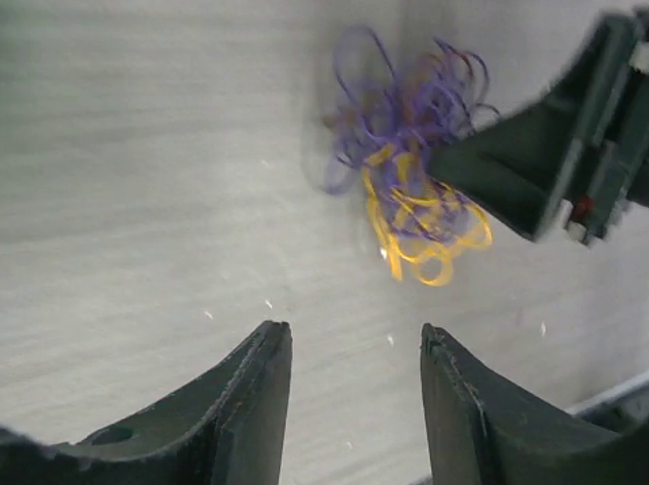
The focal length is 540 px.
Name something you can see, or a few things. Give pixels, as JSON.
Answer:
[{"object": "cables", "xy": [399, 171]}]

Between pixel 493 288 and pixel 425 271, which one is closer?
pixel 425 271

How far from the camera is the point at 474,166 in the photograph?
26.9 cm

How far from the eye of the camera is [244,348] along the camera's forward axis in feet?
0.399

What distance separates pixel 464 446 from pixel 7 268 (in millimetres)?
229

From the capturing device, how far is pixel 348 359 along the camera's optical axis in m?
0.341

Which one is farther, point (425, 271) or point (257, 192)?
point (425, 271)

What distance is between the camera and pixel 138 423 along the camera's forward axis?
0.264ft

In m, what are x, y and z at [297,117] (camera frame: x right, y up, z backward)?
(-0.014, 0.066, -0.290)

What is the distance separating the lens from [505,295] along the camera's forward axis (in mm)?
399

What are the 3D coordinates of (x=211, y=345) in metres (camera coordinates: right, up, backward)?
(-0.061, -0.056, -0.294)

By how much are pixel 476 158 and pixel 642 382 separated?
0.415 metres

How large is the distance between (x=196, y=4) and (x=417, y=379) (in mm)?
269

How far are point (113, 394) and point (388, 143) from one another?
0.204m

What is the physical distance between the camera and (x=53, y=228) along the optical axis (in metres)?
0.247

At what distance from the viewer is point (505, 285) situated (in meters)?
0.397

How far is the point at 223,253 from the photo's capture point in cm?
28.6

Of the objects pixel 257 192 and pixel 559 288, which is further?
pixel 559 288
